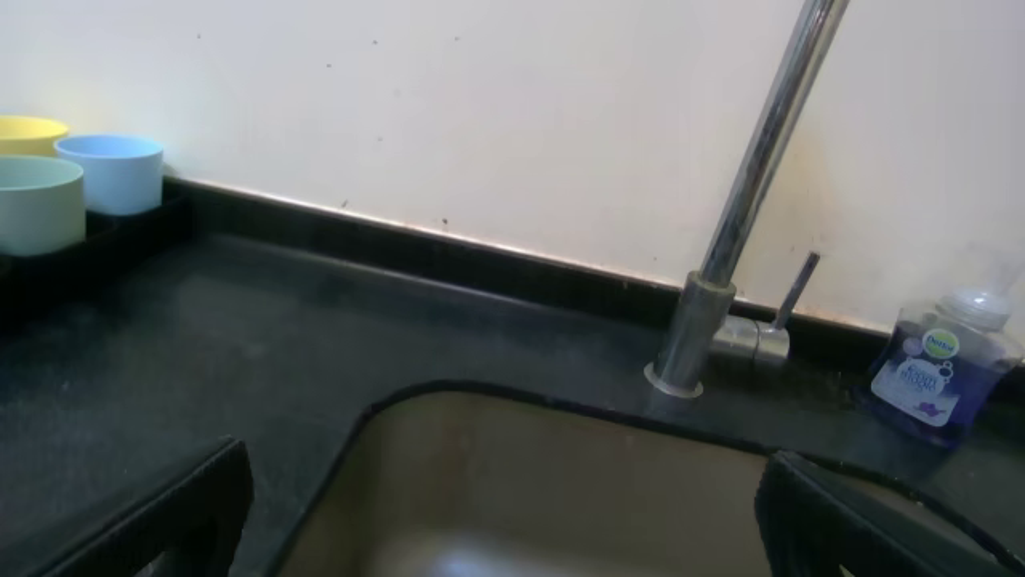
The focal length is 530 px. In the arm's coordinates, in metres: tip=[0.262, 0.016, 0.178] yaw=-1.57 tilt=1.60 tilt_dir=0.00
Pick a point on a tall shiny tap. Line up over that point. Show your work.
Tall shiny tap: at (753, 177)
Going straight down, the gripper lands: below the image
Error right in the image ≈ 0.162 m
Error up in the image ≈ 0.281 m
Image right, in the arm's axes = (cos(yaw), sin(yaw)) = (cos(-1.57), sin(-1.57)) = (0.001, -1.000)
Image up, in the arm's axes = (-sin(yaw), cos(yaw)) = (1.000, 0.001)
Move = error right × image right + error up × image up = 0.162 × (0.001, -1.000) + 0.281 × (1.000, 0.001) = (0.281, -0.162) m
New position = tip + move = (0.262, 0.016) + (0.281, -0.162) = (0.543, -0.146) m
Distance to move = √(0.281² + (-0.162)²) = 0.324 m
Already lined up (within 0.02 m)? 0.324 ≥ 0.02, so no
